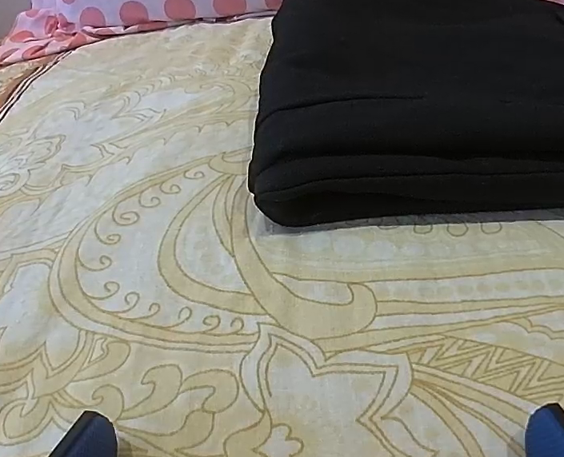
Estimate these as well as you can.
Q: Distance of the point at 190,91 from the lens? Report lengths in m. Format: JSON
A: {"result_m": 0.265}
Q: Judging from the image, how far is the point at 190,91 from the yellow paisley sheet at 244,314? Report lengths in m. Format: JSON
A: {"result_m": 0.166}
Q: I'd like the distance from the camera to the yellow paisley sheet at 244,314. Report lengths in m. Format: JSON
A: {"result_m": 0.141}
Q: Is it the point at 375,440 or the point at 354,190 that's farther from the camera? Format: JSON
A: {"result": "point at 354,190"}
